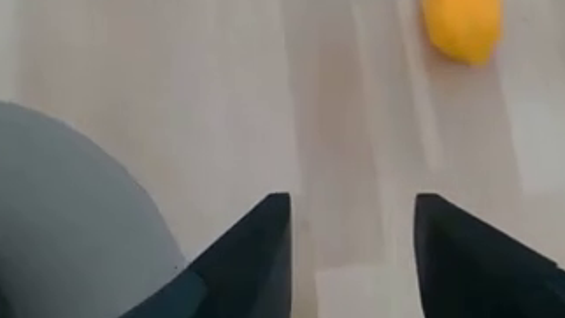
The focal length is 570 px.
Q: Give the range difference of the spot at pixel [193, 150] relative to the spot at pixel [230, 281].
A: Taking the spot at pixel [230, 281] as the reference, the spot at pixel [193, 150] is farther away by 12.1 inches.
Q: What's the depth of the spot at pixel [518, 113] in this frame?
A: Seen from the camera, the spot at pixel [518, 113] lies at a depth of 15.0 inches.
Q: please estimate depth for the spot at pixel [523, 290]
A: From the lens, the spot at pixel [523, 290] is about 2.7 inches away.
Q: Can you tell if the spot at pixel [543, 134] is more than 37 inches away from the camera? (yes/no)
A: No
